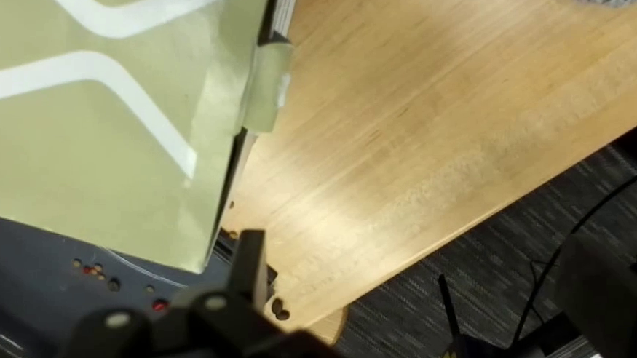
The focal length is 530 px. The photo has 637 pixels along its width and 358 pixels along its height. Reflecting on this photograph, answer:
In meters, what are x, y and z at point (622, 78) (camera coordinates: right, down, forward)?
(0.180, -0.059, 0.320)

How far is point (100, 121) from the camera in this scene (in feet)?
0.588

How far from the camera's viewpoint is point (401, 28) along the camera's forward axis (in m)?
0.318

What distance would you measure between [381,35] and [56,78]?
0.198 m

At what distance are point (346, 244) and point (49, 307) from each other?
243mm

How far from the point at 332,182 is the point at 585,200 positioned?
1242mm

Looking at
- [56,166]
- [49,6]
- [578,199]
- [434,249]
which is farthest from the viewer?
[578,199]

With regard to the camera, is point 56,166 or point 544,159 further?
point 544,159

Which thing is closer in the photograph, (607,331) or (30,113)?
(607,331)

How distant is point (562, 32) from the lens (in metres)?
0.312

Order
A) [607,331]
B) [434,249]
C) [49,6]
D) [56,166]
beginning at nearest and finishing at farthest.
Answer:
[607,331] < [49,6] < [56,166] < [434,249]

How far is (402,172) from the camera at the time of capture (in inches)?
13.89

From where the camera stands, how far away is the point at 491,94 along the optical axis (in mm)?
329

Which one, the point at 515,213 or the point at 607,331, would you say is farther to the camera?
the point at 515,213

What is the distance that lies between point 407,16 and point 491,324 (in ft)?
4.647

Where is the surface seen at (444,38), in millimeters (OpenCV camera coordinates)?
(74, -83, 318)

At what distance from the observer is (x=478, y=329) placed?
1.562 meters

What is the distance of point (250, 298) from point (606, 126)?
0.291m

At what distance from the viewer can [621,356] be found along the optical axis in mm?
128

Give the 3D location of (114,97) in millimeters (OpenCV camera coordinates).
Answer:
(-67, -27, 175)

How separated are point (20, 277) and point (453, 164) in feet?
1.116

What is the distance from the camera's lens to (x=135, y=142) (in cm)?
18.1

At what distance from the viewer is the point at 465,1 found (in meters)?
0.309
